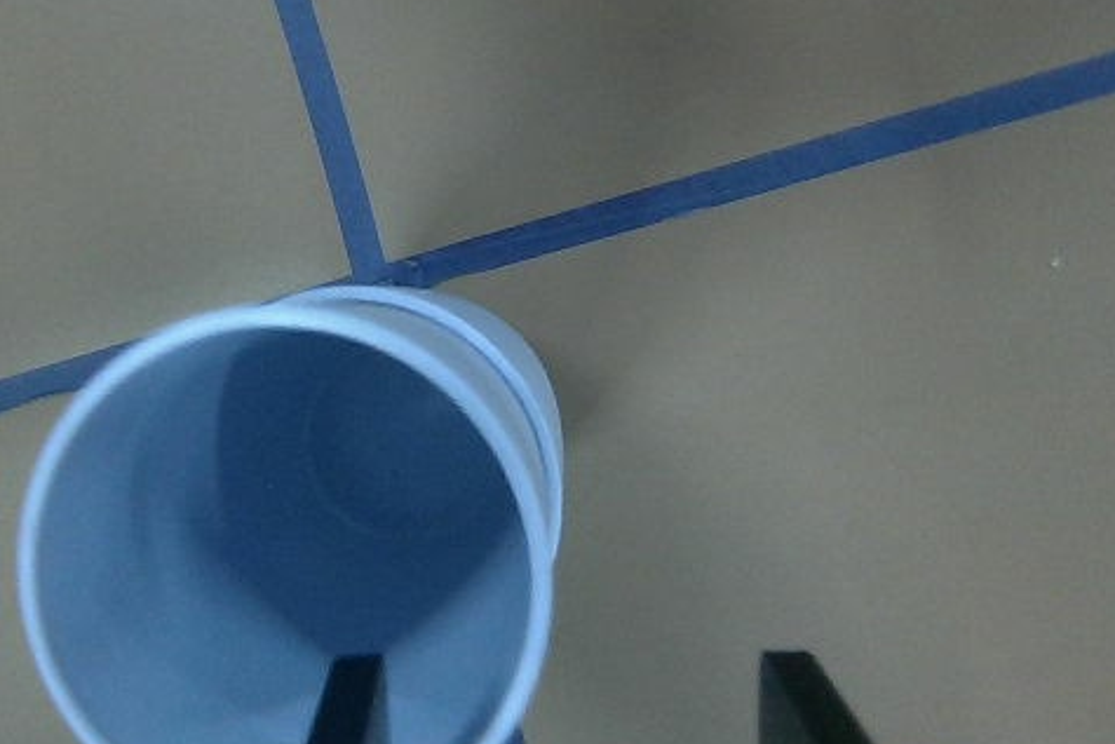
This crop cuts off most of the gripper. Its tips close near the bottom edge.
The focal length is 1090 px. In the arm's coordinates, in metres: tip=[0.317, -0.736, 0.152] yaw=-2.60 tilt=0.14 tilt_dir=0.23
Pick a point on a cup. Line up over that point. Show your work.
Cup: at (301, 482)
Where the gripper would land: (608, 486)
Error right in the image ≈ -0.082 m
Error up in the image ≈ 0.005 m
Image right, in the arm's axes = (cos(yaw), sin(yaw)) = (cos(-2.60), sin(-2.60)) = (-0.857, -0.516)
Image up, in the arm's axes = (-sin(yaw), cos(yaw)) = (0.516, -0.857)
Move = error right × image right + error up × image up = -0.082 × (-0.857, -0.516) + 0.005 × (0.516, -0.857) = (0.073, 0.038) m
New position = tip + move = (0.317, -0.736) + (0.073, 0.038) = (0.390, -0.698) m
Length of the move = √(0.073² + 0.038²) = 0.082 m
Lined up to begin with (within 0.02 m)? 0.082 ≥ 0.02, so no
